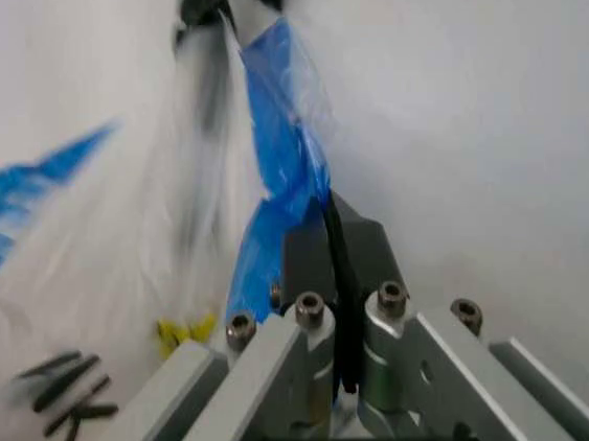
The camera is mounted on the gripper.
Of the two, the point at (82, 54) and the point at (383, 140), the one nearest the camera is the point at (383, 140).
In this image, the depth of the point at (488, 40) is roughly 29.1 cm.
The point at (472, 268) lies at a distance from the point at (573, 5) of about 18.7 cm.
The point at (423, 33) lies at roughly 30.4 cm from the camera.
Measured in 3D, the distance from the point at (579, 211) to the point at (423, 33) is 18.5 cm.
The distance between the camera and the point at (579, 211) comes out to 30.6 cm.
